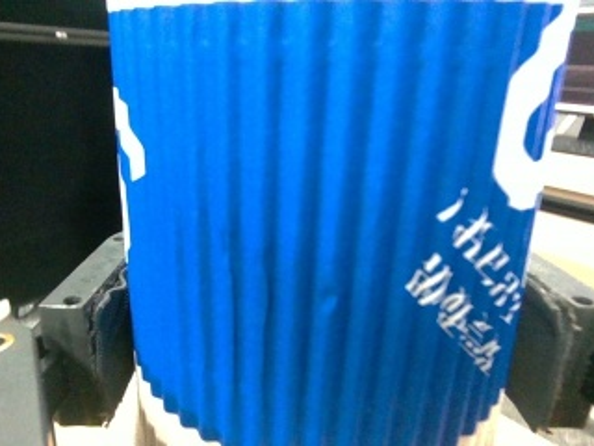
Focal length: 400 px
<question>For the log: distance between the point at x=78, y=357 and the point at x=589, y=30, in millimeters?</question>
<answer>1935</answer>
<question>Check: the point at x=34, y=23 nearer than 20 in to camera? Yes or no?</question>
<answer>No.</answer>
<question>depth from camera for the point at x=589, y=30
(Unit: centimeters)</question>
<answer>150.5</answer>
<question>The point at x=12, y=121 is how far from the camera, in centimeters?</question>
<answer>103.3</answer>
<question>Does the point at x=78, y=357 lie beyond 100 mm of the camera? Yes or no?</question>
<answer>No.</answer>
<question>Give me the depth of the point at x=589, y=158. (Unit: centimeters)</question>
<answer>141.9</answer>
